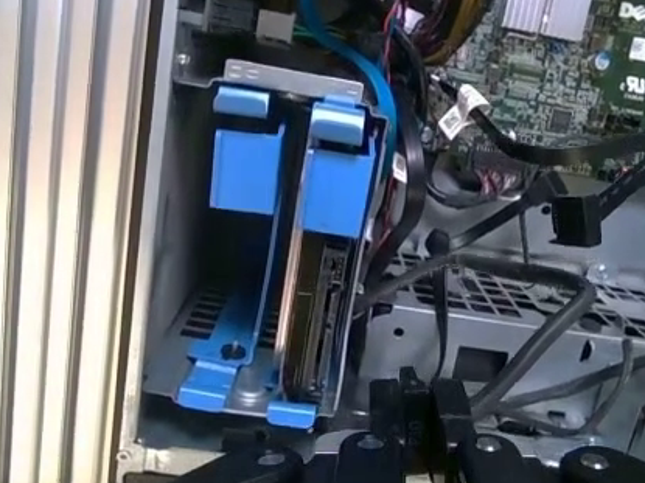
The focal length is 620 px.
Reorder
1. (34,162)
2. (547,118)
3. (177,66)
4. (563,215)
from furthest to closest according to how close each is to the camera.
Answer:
(34,162), (547,118), (177,66), (563,215)

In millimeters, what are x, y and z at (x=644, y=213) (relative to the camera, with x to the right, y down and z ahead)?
(192, -17, 353)

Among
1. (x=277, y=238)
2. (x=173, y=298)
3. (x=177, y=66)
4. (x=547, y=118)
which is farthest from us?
(x=547, y=118)

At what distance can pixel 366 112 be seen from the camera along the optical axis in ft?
0.646

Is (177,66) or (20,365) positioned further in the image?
(20,365)

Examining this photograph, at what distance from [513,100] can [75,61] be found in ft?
0.787

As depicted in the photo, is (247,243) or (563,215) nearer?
(563,215)

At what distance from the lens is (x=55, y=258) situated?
37.1cm

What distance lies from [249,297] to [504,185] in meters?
0.149

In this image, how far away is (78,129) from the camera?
35.0 centimetres

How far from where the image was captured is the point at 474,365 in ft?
0.937

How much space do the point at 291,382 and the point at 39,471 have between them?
0.908ft

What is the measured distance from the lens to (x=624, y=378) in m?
0.227

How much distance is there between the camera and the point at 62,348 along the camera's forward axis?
38.8cm

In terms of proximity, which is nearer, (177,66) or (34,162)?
(177,66)

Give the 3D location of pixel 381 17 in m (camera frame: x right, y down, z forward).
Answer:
(0.024, -0.092, 0.247)

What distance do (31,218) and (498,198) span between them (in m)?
0.267

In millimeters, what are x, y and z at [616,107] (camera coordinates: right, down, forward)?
(161, -73, 323)

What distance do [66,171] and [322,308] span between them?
0.216 m

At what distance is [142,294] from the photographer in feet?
0.661

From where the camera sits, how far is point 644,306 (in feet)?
1.077

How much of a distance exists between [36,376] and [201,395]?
223 millimetres

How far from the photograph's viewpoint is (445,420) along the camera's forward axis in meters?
0.133
